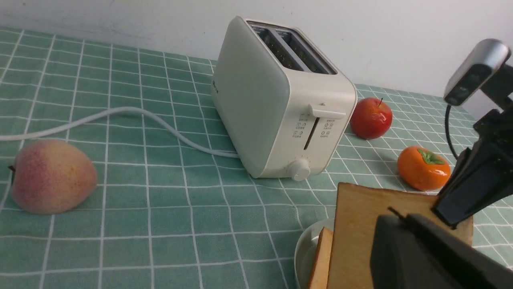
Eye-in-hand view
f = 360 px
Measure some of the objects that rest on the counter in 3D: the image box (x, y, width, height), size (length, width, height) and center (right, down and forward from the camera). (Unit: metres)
pink peach: [12, 140, 85, 74]; [0.071, 0.046, 0.071]; [-0.201, 0.041, 0.366] m

